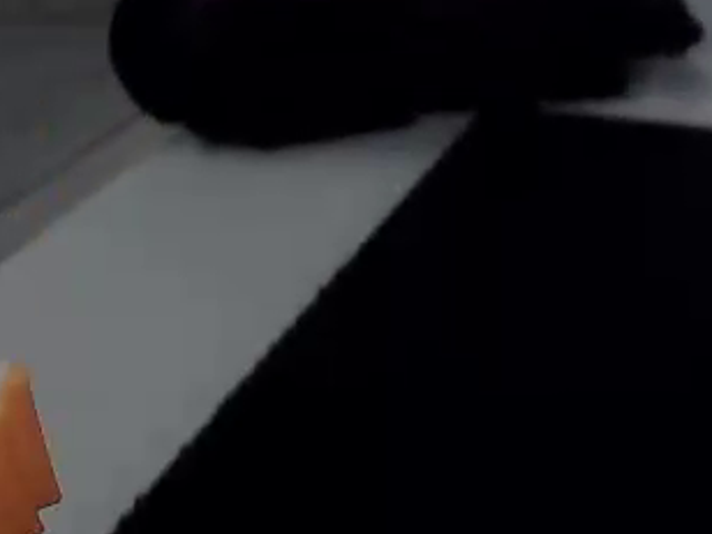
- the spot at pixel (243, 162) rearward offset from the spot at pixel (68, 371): 26.0 cm.
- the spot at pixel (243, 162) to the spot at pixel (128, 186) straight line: 8.5 cm.
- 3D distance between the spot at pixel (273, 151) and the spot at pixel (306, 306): 26.0 cm.
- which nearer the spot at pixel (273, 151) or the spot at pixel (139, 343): The spot at pixel (139, 343).
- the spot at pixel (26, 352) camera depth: 61.4 cm.
